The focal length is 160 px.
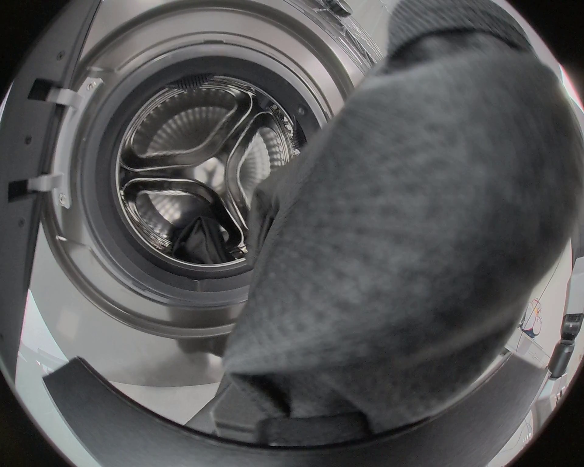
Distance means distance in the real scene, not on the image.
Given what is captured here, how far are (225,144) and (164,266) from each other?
1.091 feet

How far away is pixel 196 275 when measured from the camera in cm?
22.3

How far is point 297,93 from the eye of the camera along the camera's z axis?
0.15 metres

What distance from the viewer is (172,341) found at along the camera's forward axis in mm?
176

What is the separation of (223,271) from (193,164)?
28.9cm

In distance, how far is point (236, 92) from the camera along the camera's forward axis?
0.33 m

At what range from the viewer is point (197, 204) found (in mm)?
401

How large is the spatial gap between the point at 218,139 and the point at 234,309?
39.6 centimetres

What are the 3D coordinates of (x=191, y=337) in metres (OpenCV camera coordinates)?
(-0.158, 0.165, 0.194)

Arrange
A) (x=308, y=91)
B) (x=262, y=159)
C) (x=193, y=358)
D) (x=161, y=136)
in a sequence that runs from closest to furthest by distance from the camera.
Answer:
1. (x=308, y=91)
2. (x=193, y=358)
3. (x=161, y=136)
4. (x=262, y=159)

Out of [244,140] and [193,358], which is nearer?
[193,358]

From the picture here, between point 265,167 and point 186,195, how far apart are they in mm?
251

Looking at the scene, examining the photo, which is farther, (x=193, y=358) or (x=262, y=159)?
(x=262, y=159)

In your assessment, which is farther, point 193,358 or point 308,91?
point 193,358

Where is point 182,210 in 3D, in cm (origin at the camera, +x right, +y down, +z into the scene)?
(-30.3, -6.1, 38.5)

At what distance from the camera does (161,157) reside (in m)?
0.30

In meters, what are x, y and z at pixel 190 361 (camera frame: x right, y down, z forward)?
(-0.188, 0.237, 0.208)

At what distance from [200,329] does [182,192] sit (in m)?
0.34

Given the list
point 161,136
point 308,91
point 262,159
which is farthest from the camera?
point 262,159

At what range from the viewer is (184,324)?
7.30 inches

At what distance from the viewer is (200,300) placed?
0.612 feet

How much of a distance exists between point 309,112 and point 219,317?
32.2 cm

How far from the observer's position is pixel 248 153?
42.3 centimetres
